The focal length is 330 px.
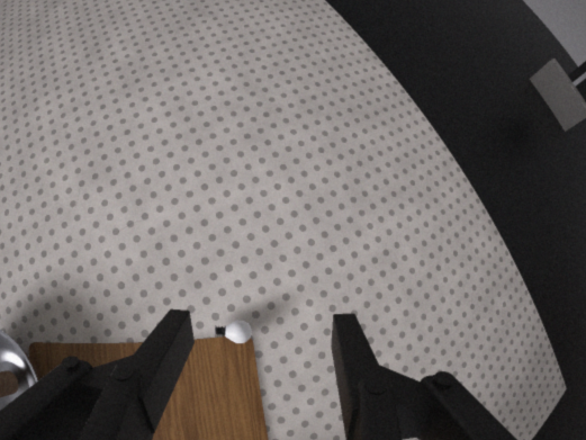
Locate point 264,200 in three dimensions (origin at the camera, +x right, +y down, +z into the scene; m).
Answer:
(-0.035, -0.024, 0.406)

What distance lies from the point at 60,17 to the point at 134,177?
0.41m

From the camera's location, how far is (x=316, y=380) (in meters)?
0.35

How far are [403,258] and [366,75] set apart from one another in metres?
0.31

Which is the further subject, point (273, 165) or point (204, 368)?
point (273, 165)

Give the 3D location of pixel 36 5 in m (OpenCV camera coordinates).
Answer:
(-0.534, -0.443, 0.427)

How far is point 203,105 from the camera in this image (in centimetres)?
42.8

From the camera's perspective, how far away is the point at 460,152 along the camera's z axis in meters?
1.48

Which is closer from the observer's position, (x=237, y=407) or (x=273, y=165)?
(x=237, y=407)

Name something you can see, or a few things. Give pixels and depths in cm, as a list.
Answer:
- bulb [235,331]: 32.7 cm

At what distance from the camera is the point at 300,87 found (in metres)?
0.47

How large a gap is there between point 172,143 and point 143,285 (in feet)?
0.61

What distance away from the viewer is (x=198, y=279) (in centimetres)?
36.1

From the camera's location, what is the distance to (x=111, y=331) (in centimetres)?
32.1

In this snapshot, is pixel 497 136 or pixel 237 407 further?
pixel 497 136

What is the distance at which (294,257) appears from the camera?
39.2cm

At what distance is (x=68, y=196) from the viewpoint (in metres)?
0.35

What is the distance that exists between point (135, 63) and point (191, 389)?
0.46 metres
